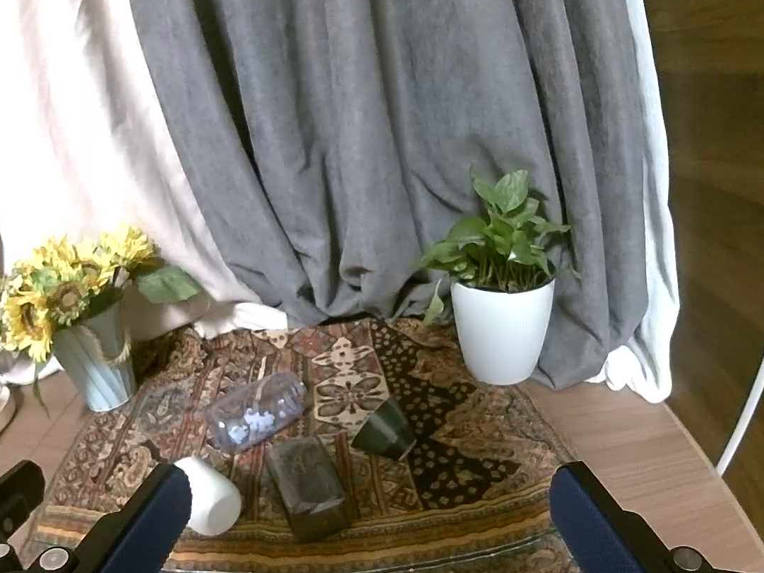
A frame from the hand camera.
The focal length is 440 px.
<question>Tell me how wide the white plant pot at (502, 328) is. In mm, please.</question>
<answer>Approximately 118mm.</answer>
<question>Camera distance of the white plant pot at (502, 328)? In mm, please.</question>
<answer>Approximately 526mm.</answer>
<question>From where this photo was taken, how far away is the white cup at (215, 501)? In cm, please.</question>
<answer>Approximately 37.7cm.</answer>
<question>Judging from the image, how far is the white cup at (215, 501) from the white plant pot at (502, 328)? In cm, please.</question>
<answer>Approximately 38.5cm.</answer>
